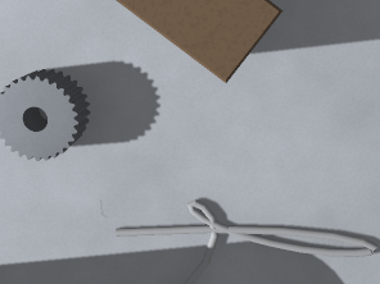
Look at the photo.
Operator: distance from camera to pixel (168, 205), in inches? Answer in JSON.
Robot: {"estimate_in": 9.5}
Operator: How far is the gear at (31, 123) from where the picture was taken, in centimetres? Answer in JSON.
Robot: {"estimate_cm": 22.3}
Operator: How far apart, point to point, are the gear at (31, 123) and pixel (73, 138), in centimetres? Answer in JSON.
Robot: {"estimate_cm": 2.0}
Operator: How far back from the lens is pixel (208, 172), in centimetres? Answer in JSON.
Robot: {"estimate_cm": 23.5}
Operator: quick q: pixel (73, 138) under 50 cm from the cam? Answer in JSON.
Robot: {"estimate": true}
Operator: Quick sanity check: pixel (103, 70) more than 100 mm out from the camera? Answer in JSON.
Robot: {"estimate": true}
